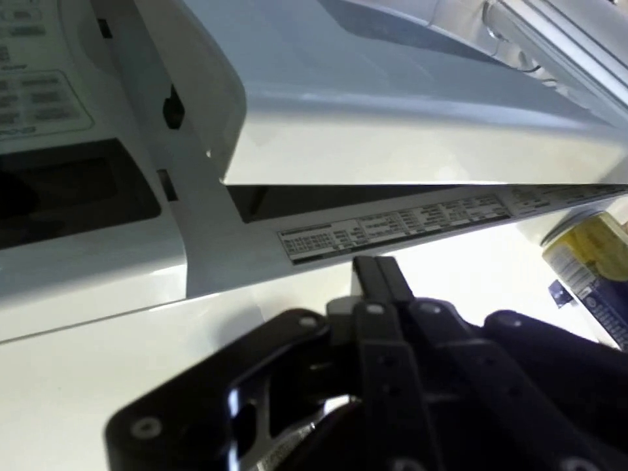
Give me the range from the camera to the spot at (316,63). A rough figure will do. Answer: 0.18m
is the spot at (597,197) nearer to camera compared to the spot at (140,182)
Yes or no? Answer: no
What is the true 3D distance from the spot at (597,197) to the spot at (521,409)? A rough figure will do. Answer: 0.33m
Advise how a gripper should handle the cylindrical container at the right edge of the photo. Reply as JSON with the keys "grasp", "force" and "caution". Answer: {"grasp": "close the jaws around opposite sides of its curved body", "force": "gentle but firm enough to prevent slipping", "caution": "avoid squeezing hard enough to dent it, and keep it steady in case it holds something that could spill"}
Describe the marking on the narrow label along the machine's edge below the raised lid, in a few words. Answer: rows of small dark printed text
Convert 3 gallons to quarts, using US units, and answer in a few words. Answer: 12 quarts
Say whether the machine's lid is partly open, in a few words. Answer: yes, it is partly open
